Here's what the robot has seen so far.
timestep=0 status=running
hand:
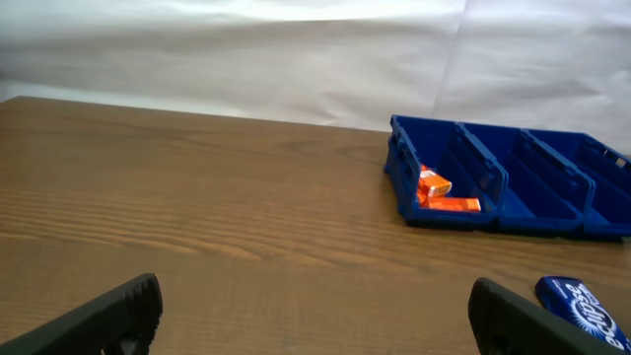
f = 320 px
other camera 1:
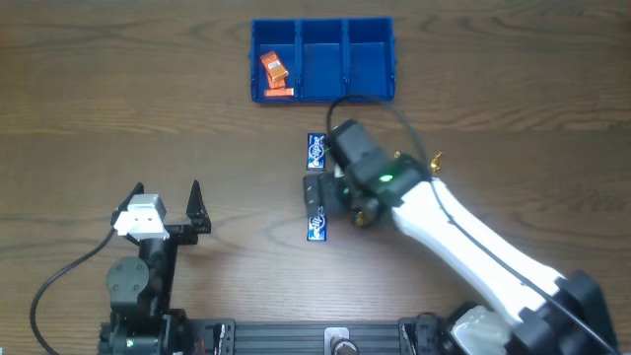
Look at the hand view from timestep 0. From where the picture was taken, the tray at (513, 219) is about 35.9 centimeters away.
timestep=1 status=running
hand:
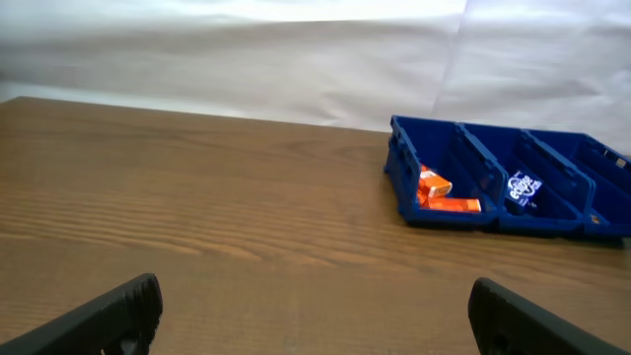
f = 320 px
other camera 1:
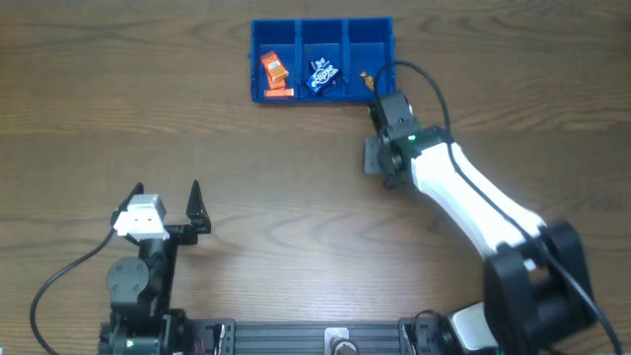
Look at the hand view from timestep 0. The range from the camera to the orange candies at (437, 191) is 40.1 centimeters.
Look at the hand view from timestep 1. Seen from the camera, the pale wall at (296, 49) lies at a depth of 53.9 centimeters.
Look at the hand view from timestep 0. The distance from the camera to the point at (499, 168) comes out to 35.3 centimeters.
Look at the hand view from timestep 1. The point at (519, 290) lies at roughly 31.2 centimeters from the camera.
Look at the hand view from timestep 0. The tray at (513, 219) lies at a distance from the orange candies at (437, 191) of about 8.6 centimeters.
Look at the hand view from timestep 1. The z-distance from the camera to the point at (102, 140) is 49.1 centimeters.
